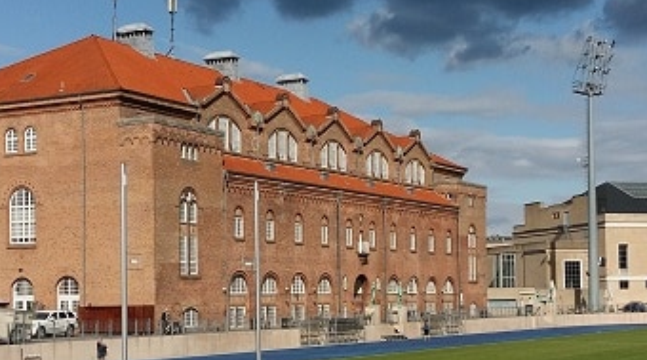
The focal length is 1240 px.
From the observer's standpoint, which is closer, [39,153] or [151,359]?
[151,359]

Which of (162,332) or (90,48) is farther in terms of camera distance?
(90,48)

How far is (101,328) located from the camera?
62.9 metres

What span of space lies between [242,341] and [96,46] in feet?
72.0

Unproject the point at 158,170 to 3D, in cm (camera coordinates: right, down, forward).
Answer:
(-911, -51, 6852)

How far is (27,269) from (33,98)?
9785 mm

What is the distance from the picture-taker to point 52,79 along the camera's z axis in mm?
73617

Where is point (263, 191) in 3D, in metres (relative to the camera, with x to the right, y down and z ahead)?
(-3.88, 0.75, 79.95)

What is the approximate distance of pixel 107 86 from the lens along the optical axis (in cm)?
6916

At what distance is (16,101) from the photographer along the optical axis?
235 ft

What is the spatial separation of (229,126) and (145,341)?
74.5ft

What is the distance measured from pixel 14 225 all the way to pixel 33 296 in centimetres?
440

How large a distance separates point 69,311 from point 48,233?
22.6 feet

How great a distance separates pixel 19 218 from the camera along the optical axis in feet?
235

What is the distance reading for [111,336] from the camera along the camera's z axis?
201ft

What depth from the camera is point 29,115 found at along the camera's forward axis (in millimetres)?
71472

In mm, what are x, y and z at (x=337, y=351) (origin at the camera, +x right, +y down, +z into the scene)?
(780, 9420, 67690)

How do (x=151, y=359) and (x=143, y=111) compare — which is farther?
(x=143, y=111)

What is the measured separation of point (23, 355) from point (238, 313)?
23.2 metres

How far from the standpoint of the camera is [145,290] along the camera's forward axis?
67.2 metres

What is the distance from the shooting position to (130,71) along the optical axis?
75.1 metres
